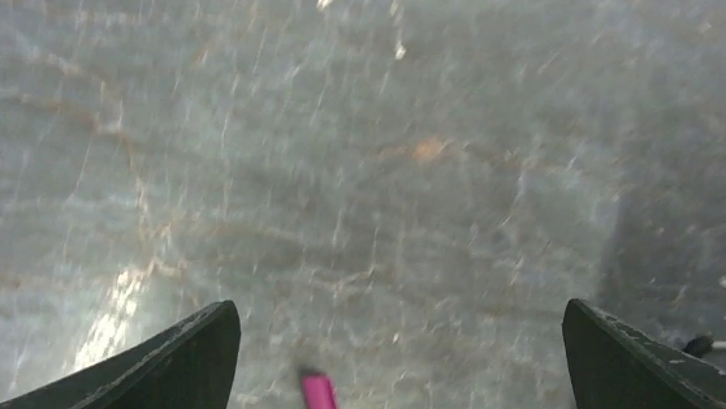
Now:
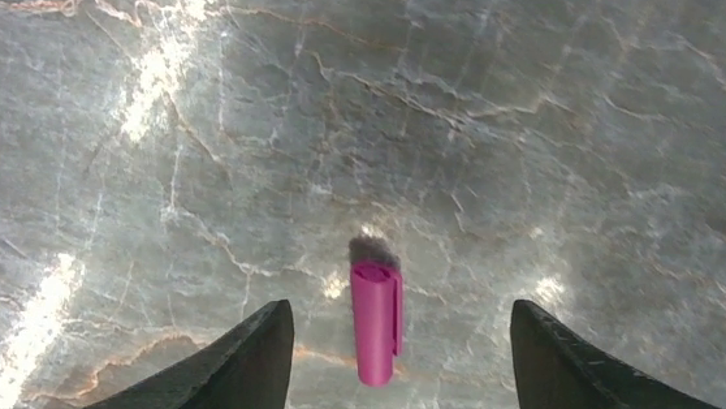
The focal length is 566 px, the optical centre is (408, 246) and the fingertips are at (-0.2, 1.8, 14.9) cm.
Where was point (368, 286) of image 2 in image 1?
[315, 382]
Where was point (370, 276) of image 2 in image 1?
[314, 377]
